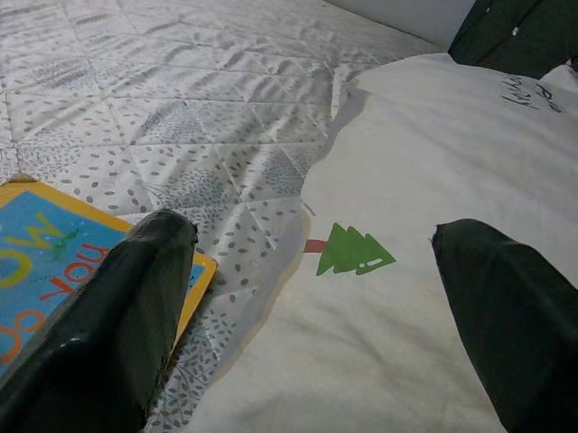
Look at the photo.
[request] Check whether the distance from the camera to the surface at [330, 320] exceeds 300 mm.
[reply] Nope
[request] Give me the depth of the surface at [324, 419]. Answer in mm. Just the number.
[reply] 177
[request] Measure the straight-line distance from the surface at [572, 123] to the surface at [330, 320]. Answer in mm. Just the number.
[reply] 309
[request] Depth-wise, which is further back, the surface at [27, 179] or the surface at [332, 90]?
[reply] surface at [332, 90]
[request] which is deeper the surface at [572, 123] or the surface at [432, 185]
[reply] surface at [572, 123]
